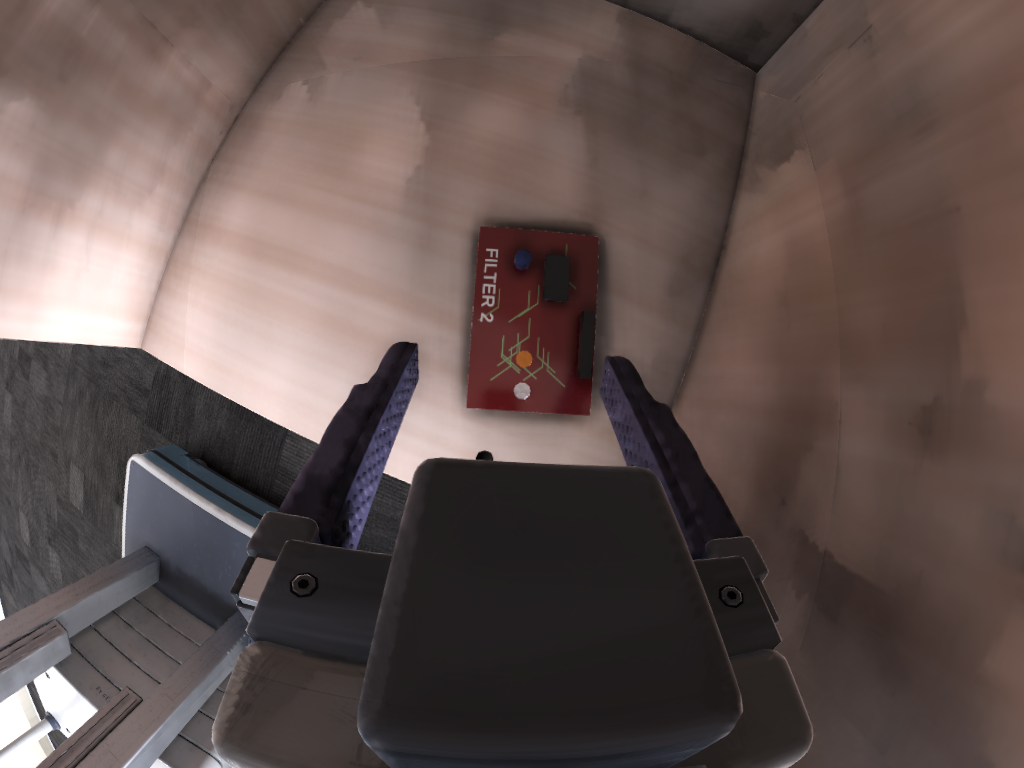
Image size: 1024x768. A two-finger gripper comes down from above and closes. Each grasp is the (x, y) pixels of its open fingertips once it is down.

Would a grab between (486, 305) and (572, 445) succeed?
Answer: No

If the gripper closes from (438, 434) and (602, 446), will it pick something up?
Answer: No

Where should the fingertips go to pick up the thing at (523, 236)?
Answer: [[449, 313], [613, 327]]

